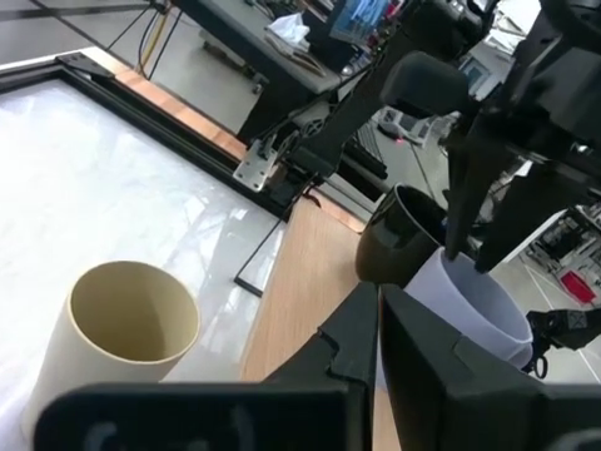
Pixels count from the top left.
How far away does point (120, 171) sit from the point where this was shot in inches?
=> 21.9 in
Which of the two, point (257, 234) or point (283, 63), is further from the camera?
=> Point (283, 63)
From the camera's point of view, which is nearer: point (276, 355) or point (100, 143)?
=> Point (276, 355)
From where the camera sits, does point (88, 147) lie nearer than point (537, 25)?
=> No
